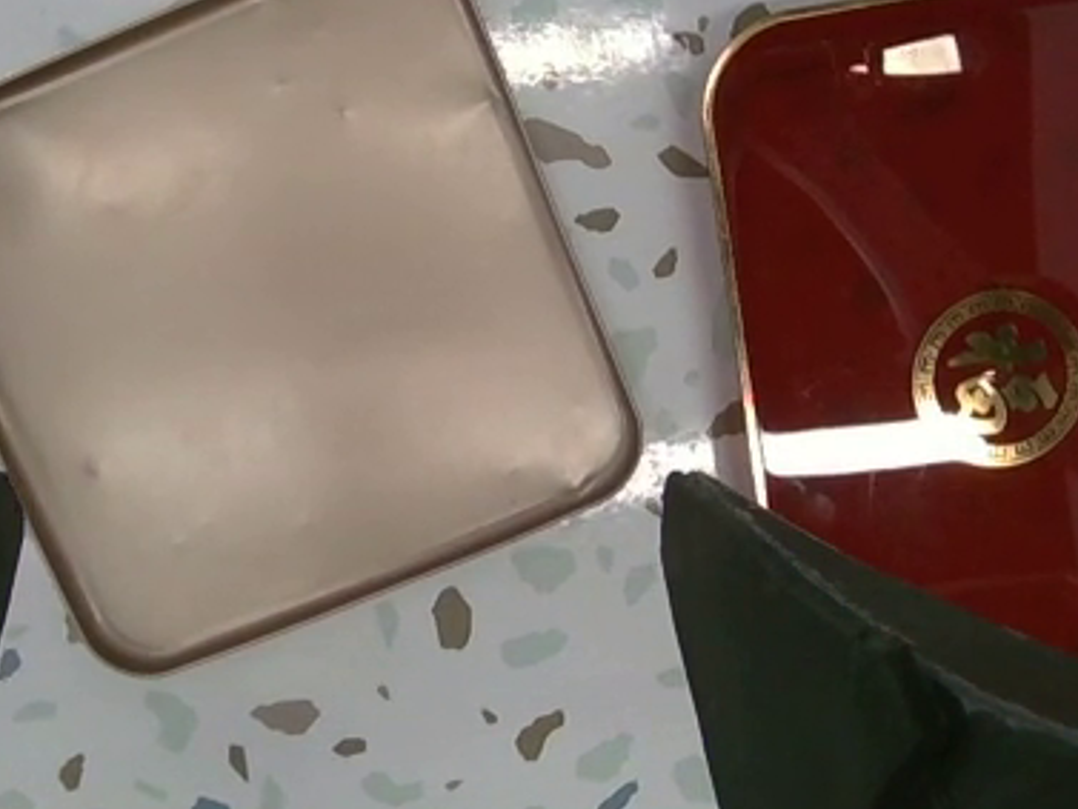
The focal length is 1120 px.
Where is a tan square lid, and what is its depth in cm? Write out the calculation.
Pixel: (247, 261)
Opposite edges: (150, 20), (378, 588)
Size in the image = √((378 − 150)² + (588 − 20)²) = 612 px
Real size ≈ 18.8 cm
Distance = focal length × real size ÷ size in the image = 1120 × 18.8 ÷ 612 = 34.4 cm
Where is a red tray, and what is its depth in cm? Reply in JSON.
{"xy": [1002, 201], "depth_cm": 34.1}
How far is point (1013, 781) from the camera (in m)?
0.07
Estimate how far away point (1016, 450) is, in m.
0.35
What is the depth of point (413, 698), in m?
0.35
